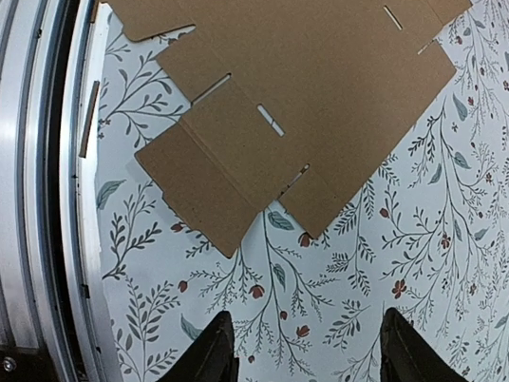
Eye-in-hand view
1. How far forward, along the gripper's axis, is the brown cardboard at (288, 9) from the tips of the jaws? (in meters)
0.229
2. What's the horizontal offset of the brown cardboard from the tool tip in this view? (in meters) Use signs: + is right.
-0.013
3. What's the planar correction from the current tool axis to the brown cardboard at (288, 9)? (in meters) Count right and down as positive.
[-0.013, -0.096]
